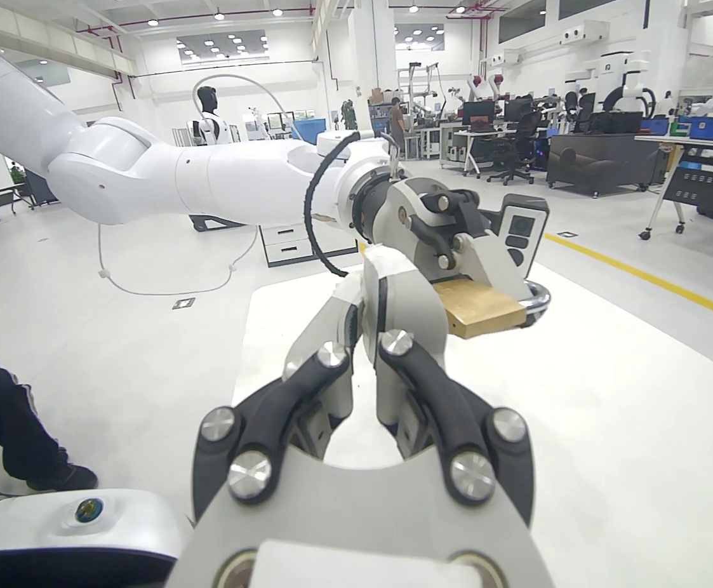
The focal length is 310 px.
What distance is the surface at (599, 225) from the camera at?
248.5 cm
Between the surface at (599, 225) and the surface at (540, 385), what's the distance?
291.0 cm
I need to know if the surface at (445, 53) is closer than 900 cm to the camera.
yep
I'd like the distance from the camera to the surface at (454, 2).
536.3 cm
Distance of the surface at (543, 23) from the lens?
482.3 cm
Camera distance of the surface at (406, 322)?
10.3 cm
